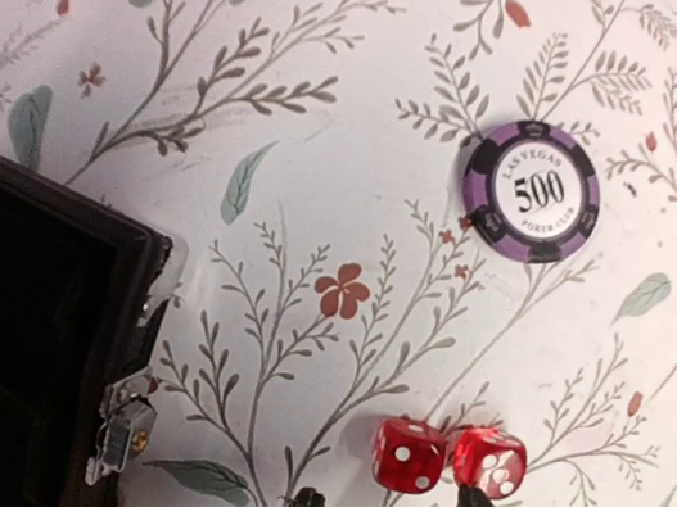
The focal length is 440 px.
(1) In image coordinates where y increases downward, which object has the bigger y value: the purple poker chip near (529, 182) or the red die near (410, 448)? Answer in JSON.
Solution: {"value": "the red die"}
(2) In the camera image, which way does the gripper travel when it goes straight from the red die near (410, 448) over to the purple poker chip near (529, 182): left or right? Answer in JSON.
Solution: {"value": "right"}
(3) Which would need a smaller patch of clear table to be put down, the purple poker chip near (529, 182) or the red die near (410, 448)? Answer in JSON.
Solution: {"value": "the red die"}
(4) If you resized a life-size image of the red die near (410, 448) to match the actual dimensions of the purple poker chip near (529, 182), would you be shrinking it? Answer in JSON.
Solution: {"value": "no"}
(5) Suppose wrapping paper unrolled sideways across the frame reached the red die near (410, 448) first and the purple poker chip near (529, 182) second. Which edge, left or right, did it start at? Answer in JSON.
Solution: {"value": "left"}
